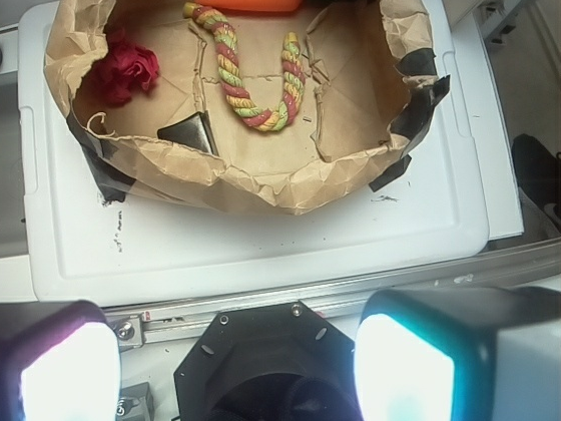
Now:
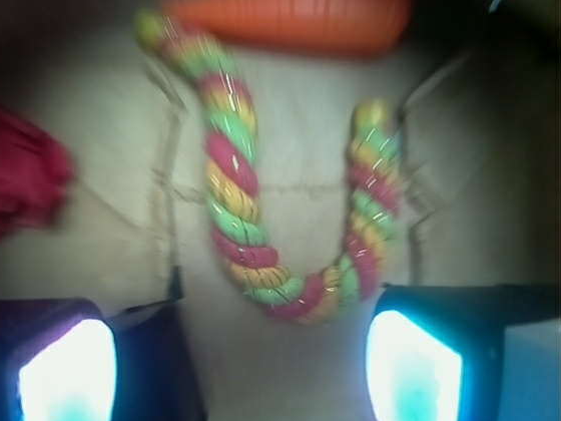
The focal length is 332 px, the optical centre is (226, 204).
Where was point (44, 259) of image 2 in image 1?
[145, 111]
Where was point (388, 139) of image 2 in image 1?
[300, 50]
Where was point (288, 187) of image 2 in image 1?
[255, 75]
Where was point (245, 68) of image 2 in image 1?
[233, 22]
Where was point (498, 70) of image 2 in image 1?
[356, 16]
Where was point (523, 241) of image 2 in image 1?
[375, 94]
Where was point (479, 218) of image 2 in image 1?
[349, 84]
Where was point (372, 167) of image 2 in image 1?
[293, 62]
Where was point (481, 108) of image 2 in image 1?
[347, 34]
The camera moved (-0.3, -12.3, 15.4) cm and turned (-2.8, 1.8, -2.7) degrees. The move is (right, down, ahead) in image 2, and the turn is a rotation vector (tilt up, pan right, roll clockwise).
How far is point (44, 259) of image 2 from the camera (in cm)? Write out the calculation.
In image 1: (145, 111)
Lens distortion: small
Without the rotation = (145, 111) rotated by (2.8, -1.8, 2.7) degrees = (137, 88)
Parallax in y = 88 - 259 = -171 px
Pixels from centre = 88 - 204 = -116 px
Depth = (focal length * move down - pixels from centre * move ahead) / parallax = (332 * (-12.3) - (-116) * 15.4) / (-171) = (-4083.6 - (-1786.4)) / (-171) = -2297.2 / (-171) = 13.4 cm
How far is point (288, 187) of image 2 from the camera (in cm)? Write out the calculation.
In image 1: (255, 75)
Lens distortion: small
Without the rotation = (255, 75) rotated by (2.8, -1.8, 2.7) degrees = (252, 58)
Parallax in y = 58 - 187 = -129 px
Pixels from centre = 58 - 204 = -146 px
Depth = (focal length * move down - pixels from centre * move ahead) / parallax = (332 * (-12.3) - (-146) * 15.4) / (-129) = (-4083.6 - (-2248.4)) / (-129) = -1835.2 / (-129) = 14.2 cm
